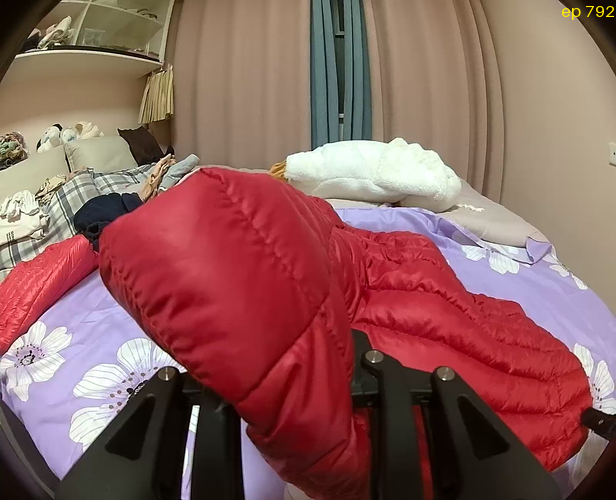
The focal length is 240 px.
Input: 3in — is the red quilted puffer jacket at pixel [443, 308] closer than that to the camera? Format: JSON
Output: {"value": false}
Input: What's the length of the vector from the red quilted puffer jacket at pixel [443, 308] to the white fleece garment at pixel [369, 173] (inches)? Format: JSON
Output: {"value_in": 21.3}
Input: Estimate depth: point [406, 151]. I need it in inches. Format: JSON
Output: {"value_in": 24.0}
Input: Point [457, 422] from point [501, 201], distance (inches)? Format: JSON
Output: {"value_in": 65.7}
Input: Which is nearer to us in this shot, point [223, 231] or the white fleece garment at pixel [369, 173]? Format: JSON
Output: {"value": "point [223, 231]"}
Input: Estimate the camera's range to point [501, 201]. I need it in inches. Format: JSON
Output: {"value_in": 44.5}
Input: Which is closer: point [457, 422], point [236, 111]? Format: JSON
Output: {"value": "point [457, 422]"}
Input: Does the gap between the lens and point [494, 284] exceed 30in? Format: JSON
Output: {"value": false}
